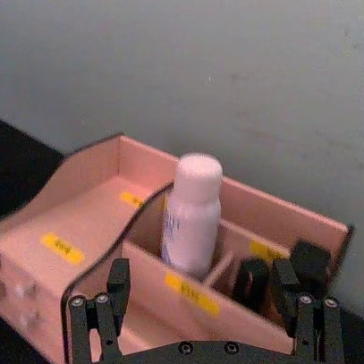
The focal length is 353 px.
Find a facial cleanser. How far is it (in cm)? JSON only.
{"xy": [191, 215], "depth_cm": 26.6}
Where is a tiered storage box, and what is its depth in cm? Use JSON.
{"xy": [25, 247], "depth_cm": 31.8}
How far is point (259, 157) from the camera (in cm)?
42.1
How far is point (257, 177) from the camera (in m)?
0.432
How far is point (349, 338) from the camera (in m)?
0.357
